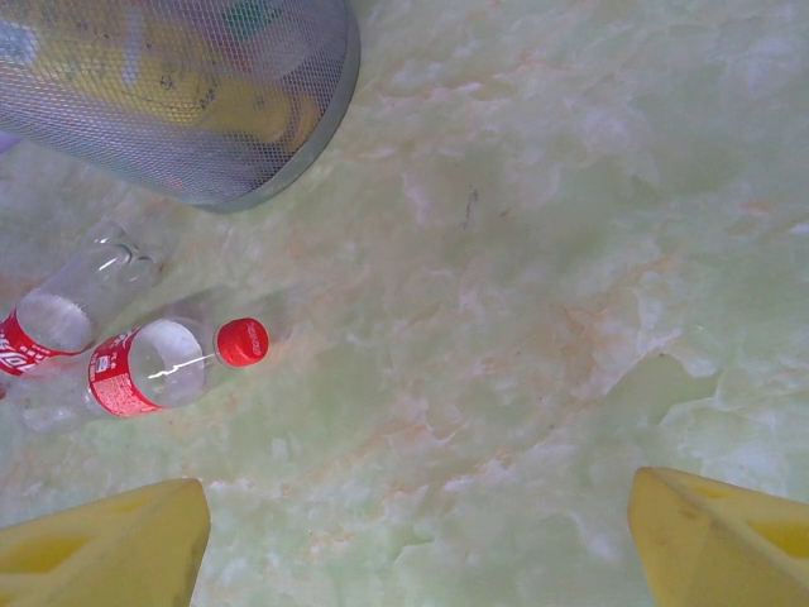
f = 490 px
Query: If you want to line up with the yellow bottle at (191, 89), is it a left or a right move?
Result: To grasp the yellow bottle at (191, 89), the jaws have to slide left.
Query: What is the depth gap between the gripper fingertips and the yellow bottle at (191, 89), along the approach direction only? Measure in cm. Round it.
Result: Along where the gripper points, the separation between its tips and the yellow bottle at (191, 89) is 23cm.
